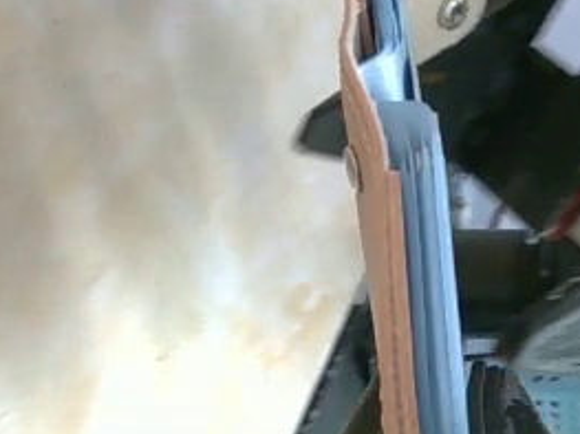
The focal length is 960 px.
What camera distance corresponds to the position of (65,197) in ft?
0.82

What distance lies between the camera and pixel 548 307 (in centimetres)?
21.1

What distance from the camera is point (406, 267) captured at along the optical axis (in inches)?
3.97

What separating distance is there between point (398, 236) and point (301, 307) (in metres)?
0.29

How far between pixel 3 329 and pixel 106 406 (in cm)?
4.9

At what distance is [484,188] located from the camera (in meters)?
0.31

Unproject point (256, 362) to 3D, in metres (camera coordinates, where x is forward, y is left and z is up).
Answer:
(0.358, 0.011, -0.054)

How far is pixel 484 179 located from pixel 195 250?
9.6 centimetres

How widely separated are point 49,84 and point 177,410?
0.11 meters

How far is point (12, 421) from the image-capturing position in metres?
0.23

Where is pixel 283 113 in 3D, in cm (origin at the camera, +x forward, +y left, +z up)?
(37.9, 0.1, 4.0)

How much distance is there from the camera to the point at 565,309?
0.21m

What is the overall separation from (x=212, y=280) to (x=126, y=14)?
93 mm

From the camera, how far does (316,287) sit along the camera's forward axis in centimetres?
41.4

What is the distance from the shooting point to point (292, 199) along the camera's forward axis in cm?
38.9

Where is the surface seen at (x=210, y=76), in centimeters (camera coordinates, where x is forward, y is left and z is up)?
(32.3, 2.4, 4.6)

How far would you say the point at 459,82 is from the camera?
0.29 meters
